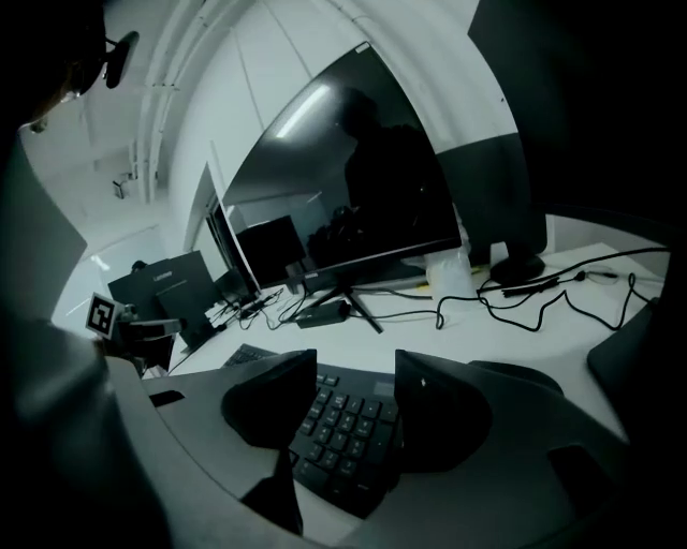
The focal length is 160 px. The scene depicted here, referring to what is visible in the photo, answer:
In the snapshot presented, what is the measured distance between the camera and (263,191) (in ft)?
1.123

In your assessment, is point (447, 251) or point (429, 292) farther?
point (429, 292)

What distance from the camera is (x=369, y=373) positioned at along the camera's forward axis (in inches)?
6.69

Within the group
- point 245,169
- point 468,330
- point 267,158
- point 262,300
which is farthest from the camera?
point 262,300

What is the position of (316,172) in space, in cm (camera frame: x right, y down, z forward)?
(-6.3, -17.9, 25.9)

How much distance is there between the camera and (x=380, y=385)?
0.151 meters

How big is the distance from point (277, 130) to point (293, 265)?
1.021 ft

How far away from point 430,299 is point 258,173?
477 millimetres

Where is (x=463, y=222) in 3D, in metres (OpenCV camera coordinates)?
(0.217, -0.097, 0.272)

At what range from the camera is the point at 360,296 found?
420 mm

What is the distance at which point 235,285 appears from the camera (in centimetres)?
93.2

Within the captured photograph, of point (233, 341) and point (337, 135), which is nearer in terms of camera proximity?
point (337, 135)

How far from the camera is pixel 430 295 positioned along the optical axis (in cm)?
29.6

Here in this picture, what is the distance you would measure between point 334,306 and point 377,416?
0.834ft

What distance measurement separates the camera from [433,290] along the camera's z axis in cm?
26.9

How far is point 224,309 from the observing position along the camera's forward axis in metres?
0.969

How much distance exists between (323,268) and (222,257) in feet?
5.645
